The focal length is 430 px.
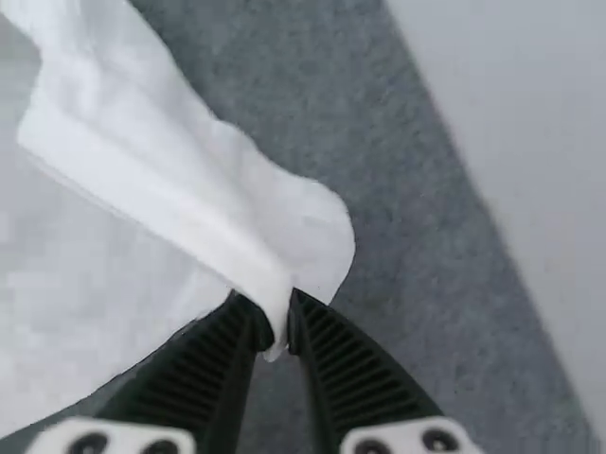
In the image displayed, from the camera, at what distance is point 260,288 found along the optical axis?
0.428 ft

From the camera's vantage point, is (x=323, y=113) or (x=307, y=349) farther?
(x=323, y=113)

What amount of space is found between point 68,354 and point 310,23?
0.272 meters

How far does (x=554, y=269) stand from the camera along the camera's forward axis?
385mm

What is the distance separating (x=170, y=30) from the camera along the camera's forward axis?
270 mm

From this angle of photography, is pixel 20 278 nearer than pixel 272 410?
Yes

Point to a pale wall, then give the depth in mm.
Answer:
[531,114], 317 mm

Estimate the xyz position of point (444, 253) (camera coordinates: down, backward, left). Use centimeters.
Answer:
(2.6, -38.3, -12.9)

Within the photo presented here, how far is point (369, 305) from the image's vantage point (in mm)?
344

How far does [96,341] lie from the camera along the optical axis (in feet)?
0.799

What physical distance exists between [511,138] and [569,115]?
0.051 meters

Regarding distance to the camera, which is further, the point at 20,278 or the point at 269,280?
the point at 20,278

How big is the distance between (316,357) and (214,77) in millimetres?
231

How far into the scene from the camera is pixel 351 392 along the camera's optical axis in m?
0.089

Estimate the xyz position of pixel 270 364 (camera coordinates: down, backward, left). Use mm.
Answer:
(99, -301, 20)

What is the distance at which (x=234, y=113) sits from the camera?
28.9 cm

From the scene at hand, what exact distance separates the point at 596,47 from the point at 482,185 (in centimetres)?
15.5

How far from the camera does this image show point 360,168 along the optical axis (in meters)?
0.340
